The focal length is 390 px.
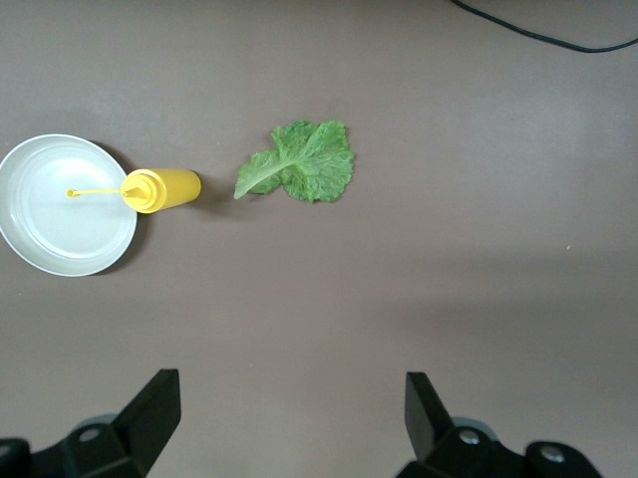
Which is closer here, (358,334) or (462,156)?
(462,156)

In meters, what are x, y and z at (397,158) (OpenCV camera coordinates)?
(0.107, -0.116, 0.545)

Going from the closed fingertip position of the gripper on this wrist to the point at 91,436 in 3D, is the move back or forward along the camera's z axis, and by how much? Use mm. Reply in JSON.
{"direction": "back", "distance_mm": 60}

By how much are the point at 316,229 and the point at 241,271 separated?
5.00 inches

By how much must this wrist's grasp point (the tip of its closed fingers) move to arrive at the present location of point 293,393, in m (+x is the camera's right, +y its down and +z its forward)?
(-0.033, 0.181, 0.439)

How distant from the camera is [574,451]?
0.314ft

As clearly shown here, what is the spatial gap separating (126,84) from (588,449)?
0.900m

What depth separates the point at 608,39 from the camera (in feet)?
1.705

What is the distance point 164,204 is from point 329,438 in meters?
0.446

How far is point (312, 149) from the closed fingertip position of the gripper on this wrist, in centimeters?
40.3

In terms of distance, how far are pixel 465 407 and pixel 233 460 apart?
15.05 inches

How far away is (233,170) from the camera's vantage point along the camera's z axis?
54.7cm

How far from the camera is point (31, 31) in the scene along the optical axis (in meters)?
0.517

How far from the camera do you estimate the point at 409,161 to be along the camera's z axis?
545mm

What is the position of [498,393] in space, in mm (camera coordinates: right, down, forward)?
(280, 242, 603)

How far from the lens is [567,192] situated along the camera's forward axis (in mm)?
552

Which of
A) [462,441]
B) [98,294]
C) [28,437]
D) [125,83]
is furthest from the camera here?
[28,437]

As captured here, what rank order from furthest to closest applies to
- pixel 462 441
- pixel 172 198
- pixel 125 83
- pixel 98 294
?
pixel 98 294, pixel 125 83, pixel 172 198, pixel 462 441

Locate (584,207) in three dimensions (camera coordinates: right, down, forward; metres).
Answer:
(0.383, -0.048, 0.556)

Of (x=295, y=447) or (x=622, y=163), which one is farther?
(x=295, y=447)

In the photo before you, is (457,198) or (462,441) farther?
(457,198)

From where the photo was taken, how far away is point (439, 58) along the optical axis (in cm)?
52.3

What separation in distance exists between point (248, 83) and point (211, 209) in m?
0.184

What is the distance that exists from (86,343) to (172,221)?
0.786 feet

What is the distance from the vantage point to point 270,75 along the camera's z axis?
1.726ft

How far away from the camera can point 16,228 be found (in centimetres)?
54.5

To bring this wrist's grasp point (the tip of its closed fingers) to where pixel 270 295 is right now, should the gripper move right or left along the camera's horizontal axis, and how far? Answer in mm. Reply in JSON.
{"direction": "left", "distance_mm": 65}
